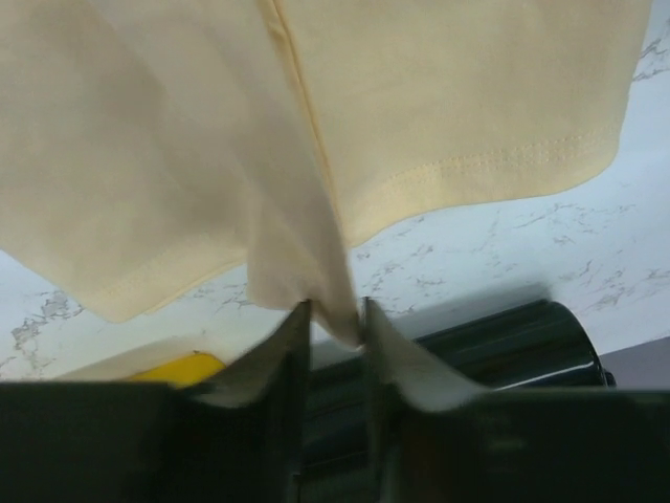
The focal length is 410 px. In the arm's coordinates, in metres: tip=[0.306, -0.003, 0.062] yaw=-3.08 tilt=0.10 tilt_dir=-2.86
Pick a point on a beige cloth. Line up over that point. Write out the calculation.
Beige cloth: at (186, 138)
Going straight down, the gripper lands at: (336, 304)
Gap right in the picture ≈ -0.046 m
Gap up in the picture ≈ 0.046 m
Picture right, in the arm's axes = (cos(yaw), sin(yaw)) = (cos(-3.08), sin(-3.08)) = (-0.998, -0.062)
Picture up, in the arm's axes = (-sin(yaw), cos(yaw)) = (0.062, -0.998)
Move = gap right · picture right + gap up · picture up = -0.046 · (-0.998, -0.062) + 0.046 · (0.062, -0.998) = (0.049, -0.043) m
Target = tip + move = (0.306, -0.003) + (0.049, -0.043) = (0.355, -0.046) m
Distance to move = √(0.049² + (-0.043)²) = 0.065 m
Lined up before moving (within 0.02 m)? 0.065 ≥ 0.02, so no
